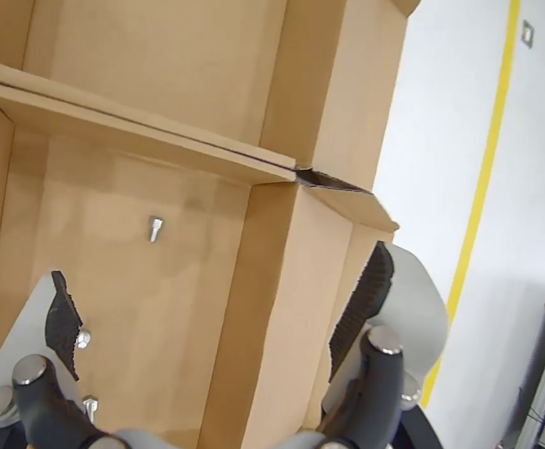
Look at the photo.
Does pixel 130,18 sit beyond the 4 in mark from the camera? Yes
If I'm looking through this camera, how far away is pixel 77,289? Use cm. It's roughly 23.2 cm from the lens.
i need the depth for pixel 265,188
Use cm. Approximately 29.1 cm.
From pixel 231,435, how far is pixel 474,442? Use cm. They're about 274.7 cm apart.
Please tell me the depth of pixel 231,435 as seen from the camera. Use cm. It's roughly 26.5 cm from the lens.
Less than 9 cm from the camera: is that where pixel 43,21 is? No
